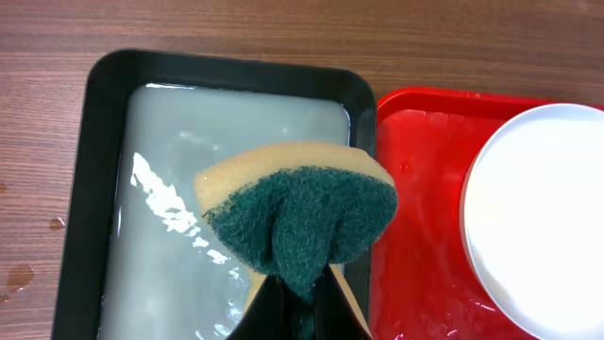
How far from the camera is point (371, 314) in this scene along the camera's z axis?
0.233 metres

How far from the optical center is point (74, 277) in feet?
0.607

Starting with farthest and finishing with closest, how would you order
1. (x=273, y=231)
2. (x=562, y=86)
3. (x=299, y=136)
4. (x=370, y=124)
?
1. (x=562, y=86)
2. (x=299, y=136)
3. (x=370, y=124)
4. (x=273, y=231)

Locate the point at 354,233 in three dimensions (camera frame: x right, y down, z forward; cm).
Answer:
(1.5, 1.8, 8.7)

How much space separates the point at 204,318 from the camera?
22.0 centimetres

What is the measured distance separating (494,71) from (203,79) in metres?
0.247

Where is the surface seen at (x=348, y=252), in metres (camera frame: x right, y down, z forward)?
(0.013, 0.024, 0.089)

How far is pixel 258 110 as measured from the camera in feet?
0.786

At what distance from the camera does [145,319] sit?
0.707 feet

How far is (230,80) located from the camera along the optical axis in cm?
22.6

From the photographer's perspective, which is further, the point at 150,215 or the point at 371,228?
the point at 150,215

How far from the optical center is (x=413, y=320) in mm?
236

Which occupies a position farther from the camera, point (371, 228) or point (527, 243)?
point (527, 243)

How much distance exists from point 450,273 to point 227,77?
22.9 centimetres

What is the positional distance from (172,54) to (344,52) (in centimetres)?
13.6

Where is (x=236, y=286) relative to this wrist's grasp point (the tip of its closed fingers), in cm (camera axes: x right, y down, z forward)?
(-4.8, 5.1, 12.9)

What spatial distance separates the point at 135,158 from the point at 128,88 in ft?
0.169

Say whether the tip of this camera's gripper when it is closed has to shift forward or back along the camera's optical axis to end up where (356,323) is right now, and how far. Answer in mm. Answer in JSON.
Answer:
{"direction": "back", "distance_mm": 35}

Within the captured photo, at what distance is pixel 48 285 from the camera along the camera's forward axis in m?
0.215

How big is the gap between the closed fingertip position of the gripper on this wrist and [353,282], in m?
0.135

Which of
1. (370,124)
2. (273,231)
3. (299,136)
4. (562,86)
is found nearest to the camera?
(273,231)

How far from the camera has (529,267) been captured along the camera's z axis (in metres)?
0.247

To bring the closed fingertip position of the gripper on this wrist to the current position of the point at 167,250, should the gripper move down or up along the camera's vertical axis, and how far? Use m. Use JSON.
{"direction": "down", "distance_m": 0.024}

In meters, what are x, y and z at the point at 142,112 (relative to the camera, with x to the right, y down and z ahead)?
(-0.121, -0.044, 0.230)

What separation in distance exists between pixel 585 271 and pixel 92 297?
0.377 m

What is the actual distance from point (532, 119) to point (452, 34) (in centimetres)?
9.8

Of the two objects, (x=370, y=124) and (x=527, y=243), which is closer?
(x=370, y=124)
